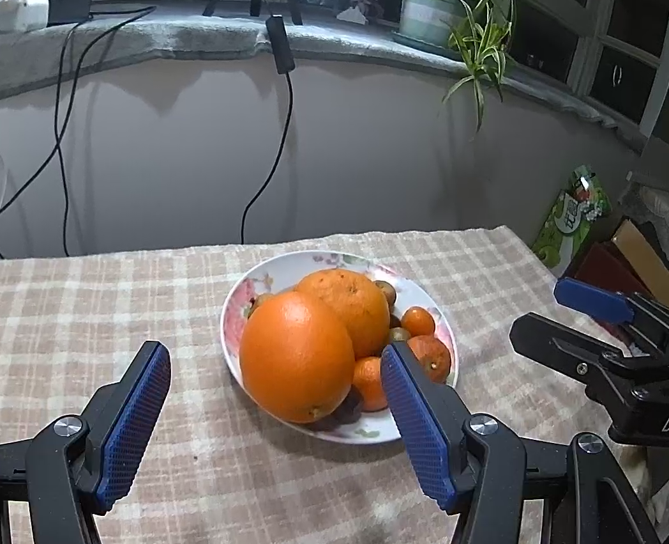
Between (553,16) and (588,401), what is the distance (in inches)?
68.38

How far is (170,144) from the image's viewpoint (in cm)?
42.9

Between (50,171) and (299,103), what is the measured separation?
1.083 ft

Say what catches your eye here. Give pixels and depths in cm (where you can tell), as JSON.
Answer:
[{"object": "smooth large orange", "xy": [297, 356], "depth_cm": 19.2}, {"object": "floral plate", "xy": [234, 326]}]

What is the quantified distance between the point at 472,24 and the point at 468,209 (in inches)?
15.08

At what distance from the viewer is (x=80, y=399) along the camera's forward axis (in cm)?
21.4

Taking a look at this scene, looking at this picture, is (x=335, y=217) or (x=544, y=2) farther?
(x=544, y=2)

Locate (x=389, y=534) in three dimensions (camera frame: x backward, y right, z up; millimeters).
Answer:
(-199, 39, -158)

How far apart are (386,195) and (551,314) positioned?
1.052 feet

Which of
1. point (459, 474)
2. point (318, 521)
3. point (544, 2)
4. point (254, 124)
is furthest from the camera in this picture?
point (544, 2)

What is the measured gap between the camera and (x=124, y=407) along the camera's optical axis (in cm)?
7.9

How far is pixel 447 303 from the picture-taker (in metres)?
0.385

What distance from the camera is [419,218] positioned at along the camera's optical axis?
2.245 ft

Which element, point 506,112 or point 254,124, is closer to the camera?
point 254,124

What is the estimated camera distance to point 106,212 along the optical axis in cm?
45.0

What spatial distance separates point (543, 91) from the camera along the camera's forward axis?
23.79 inches

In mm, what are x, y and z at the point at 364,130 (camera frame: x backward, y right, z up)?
(-522, 45, 196)

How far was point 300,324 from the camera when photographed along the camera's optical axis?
203mm
